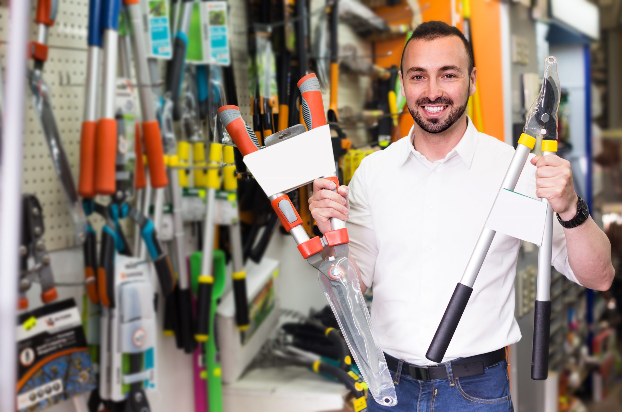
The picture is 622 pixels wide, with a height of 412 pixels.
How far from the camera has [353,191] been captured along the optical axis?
3.83 feet

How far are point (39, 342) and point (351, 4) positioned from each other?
157 cm

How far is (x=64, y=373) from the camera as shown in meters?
1.40

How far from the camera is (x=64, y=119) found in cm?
154

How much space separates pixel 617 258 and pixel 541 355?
3.83 meters

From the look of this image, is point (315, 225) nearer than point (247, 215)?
Yes

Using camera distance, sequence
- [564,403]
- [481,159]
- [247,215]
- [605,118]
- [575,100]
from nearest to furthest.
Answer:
[481,159] < [247,215] < [564,403] < [575,100] < [605,118]

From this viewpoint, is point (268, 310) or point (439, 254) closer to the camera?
point (439, 254)

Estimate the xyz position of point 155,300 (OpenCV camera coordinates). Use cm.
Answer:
(-49, 30, 176)

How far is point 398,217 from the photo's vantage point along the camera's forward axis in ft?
3.72

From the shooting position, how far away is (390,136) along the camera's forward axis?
134cm

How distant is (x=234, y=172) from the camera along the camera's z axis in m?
1.10

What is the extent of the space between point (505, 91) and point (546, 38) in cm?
159

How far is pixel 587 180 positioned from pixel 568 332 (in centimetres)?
114

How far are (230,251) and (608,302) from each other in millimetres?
3680

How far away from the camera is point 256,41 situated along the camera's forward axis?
6.02 feet

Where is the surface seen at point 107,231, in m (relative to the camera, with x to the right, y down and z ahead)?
(-0.53, 0.07, 1.46)

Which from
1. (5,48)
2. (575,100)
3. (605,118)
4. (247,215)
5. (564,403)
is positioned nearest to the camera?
(5,48)

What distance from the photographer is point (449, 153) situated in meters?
1.08

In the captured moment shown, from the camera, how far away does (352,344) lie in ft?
3.03

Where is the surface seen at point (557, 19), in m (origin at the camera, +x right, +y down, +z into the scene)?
(1.16, -0.88, 2.63)

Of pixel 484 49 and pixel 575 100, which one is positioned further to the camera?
pixel 575 100

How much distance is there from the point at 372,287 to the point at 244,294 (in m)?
0.73
